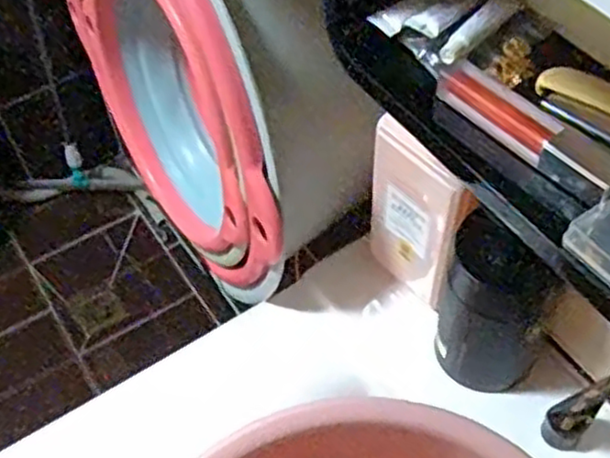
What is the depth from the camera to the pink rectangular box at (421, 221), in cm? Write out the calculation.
Edge pixels: (384, 115), (433, 304)
True size across the view ~ 15.5 cm
Size in pixels = sqrt((433 - 384)**2 + (304 - 115)**2) = 195 px
Focal length ~ 730 px
Distance from the camera = focal length * true size / size in pixels = 730 * 15.5 / 195 = 58.0 cm
